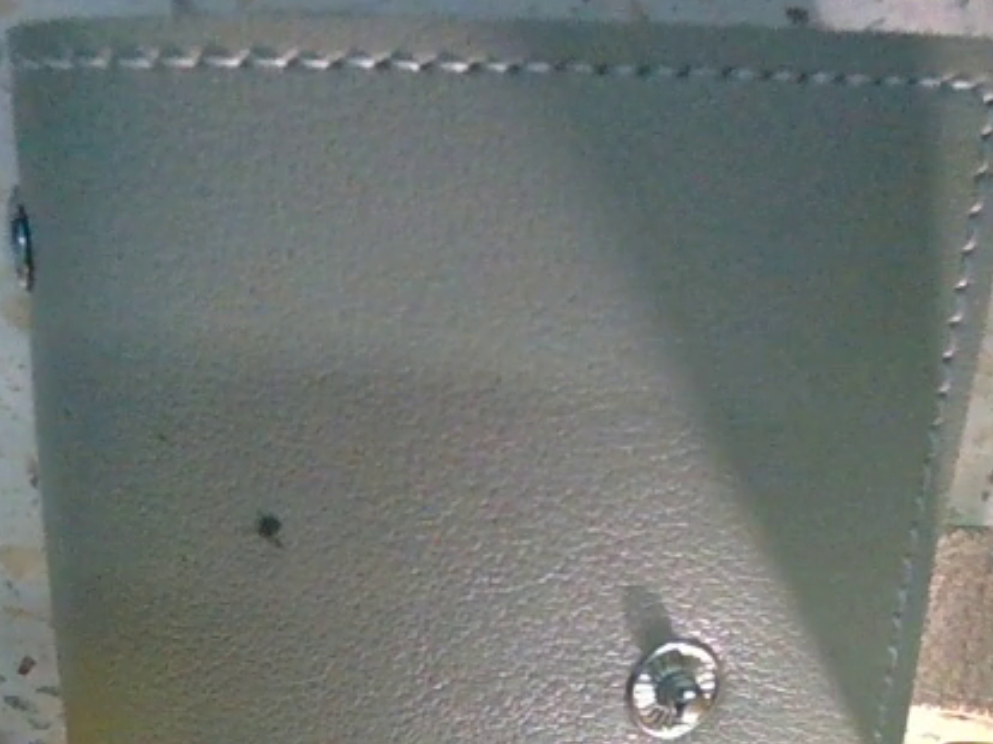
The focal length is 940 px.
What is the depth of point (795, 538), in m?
0.079
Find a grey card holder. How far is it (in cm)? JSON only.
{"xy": [502, 375], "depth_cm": 7.2}
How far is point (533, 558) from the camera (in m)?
0.076
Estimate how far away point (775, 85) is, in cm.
6.7
